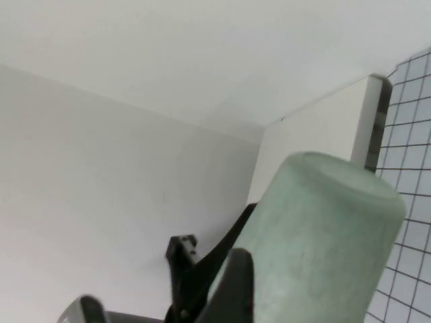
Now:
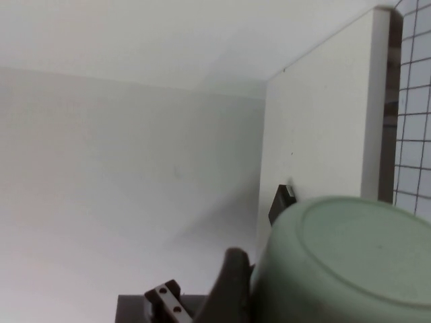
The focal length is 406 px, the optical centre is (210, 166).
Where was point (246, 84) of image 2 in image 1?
[246, 126]
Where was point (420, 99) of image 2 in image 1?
[397, 157]
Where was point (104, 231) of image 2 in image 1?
[86, 239]
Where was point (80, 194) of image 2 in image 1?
[71, 200]
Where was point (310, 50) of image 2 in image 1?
[308, 104]
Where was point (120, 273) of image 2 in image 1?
[93, 283]
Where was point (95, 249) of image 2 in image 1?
[74, 256]
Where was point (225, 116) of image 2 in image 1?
[221, 152]
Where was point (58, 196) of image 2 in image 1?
[50, 197]
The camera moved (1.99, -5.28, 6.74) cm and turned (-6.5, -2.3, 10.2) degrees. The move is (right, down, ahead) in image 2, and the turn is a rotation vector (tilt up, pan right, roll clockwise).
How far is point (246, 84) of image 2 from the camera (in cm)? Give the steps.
Same point in image 1: (246, 126)
Lens distortion: small
Corrected for the turn = (246, 126) rotated by (6.5, 2.3, -10.2) degrees = (251, 71)
Parallax in y = 71 - 84 = -13 px
Pixels from centre = 71 - 166 = -95 px
Depth = (focal length * move down - pixels from centre * move ahead) / parallax = (406 * (-5.28) - (-95) * 6.74) / (-13) = (-2143.68 - (-640.3)) / (-13) = -1503.38 / (-13) = 115.6 cm
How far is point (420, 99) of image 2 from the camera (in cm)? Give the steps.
Same point in image 1: (397, 157)
Lens distortion: small
Corrected for the turn = (397, 157) rotated by (6.5, 2.3, -10.2) degrees = (411, 74)
Parallax in y = 74 - 99 = -25 px
Pixels from centre = 74 - 166 = -92 px
Depth = (focal length * move down - pixels from centre * move ahead) / parallax = (406 * (-5.28) - (-92) * 6.74) / (-25) = (-2143.68 - (-620.08)) / (-25) = -1523.6 / (-25) = 60.9 cm
